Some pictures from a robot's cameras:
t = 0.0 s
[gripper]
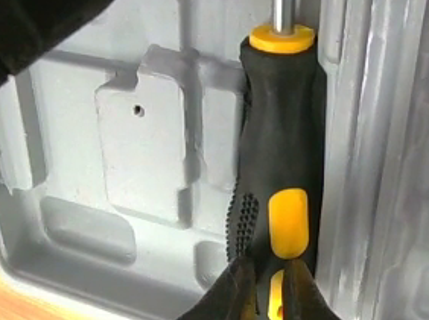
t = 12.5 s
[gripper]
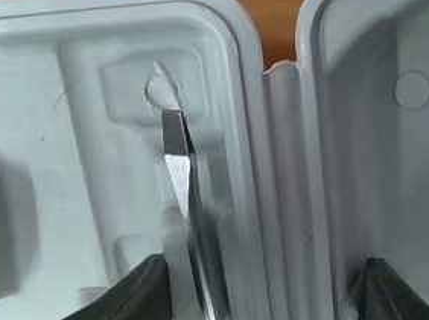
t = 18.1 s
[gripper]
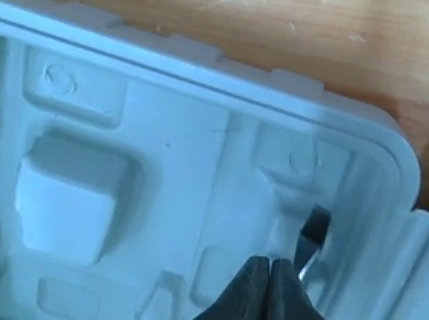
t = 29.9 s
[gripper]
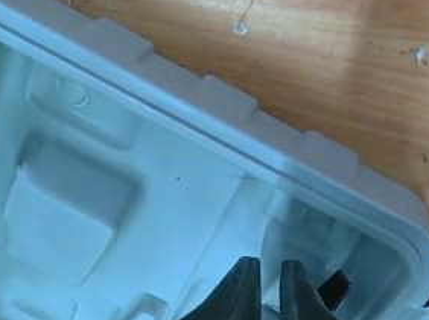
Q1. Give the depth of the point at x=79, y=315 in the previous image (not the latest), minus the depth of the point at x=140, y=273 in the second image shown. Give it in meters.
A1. 0.068 meters

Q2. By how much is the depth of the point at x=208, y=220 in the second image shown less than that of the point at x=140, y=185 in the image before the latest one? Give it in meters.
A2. 0.035 meters

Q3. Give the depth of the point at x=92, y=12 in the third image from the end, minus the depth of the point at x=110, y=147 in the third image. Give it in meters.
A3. -0.049 meters

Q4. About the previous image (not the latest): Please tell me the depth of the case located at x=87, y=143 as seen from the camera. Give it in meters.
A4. roughly 0.171 meters

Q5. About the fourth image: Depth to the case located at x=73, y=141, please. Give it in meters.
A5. roughly 0.155 meters

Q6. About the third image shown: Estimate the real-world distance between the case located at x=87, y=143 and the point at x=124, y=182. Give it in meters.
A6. roughly 0.016 meters

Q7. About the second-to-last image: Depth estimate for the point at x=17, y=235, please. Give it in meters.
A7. roughly 0.193 meters

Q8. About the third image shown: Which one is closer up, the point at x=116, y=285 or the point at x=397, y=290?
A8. the point at x=397, y=290

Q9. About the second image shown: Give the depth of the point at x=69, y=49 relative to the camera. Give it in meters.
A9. roughly 0.137 meters

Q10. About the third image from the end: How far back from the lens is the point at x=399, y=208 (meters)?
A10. roughly 0.132 meters

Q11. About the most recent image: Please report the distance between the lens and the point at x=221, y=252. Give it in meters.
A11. roughly 0.159 meters

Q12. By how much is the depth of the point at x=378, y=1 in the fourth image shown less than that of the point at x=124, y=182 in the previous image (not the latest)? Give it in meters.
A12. 0.045 meters

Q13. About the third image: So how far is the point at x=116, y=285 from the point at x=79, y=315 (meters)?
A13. roughly 0.020 meters

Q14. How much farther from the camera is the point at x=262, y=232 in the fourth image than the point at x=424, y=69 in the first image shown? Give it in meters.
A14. 0.029 meters

